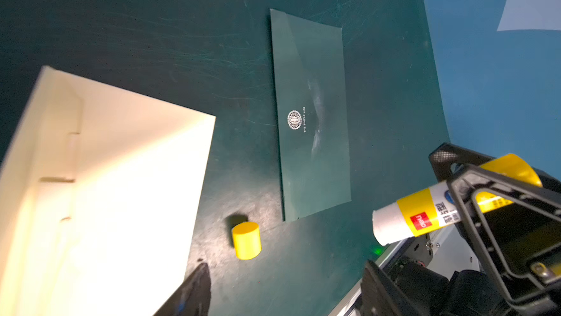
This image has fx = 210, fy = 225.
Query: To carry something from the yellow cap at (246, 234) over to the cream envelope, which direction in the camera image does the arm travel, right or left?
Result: Left
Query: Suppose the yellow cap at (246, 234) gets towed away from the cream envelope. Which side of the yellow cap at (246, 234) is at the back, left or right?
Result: Left
